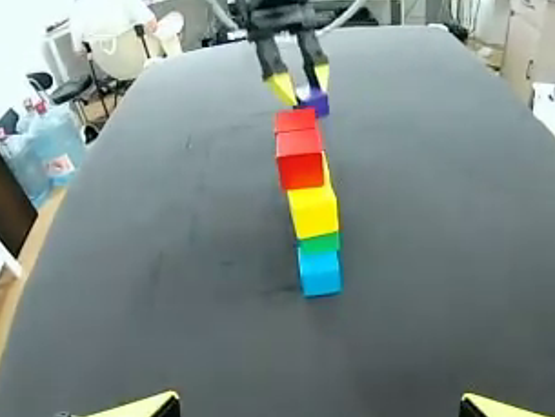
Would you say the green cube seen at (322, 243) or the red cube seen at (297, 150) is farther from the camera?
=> The green cube.
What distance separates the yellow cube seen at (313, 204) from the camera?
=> ~25.4 centimetres.
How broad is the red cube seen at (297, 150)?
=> ~3.0 centimetres.
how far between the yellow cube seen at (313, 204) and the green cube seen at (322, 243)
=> ~3.9 centimetres.
